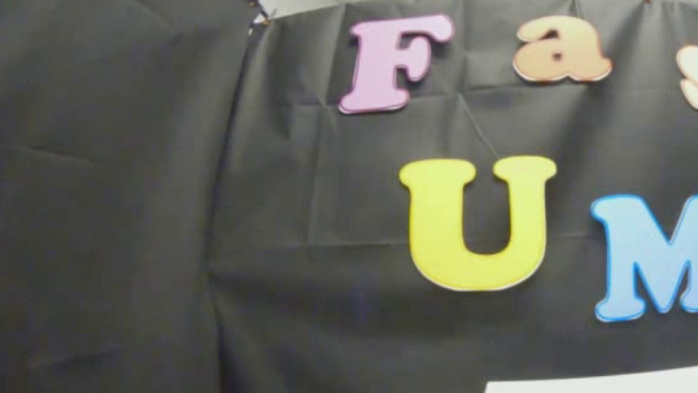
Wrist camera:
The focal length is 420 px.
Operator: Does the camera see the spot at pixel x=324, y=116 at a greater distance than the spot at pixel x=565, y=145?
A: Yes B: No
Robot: A
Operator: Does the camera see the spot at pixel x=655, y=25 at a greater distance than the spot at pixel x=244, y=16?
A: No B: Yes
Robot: A
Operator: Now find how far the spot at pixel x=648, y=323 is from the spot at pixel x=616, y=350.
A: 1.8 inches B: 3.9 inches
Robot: B
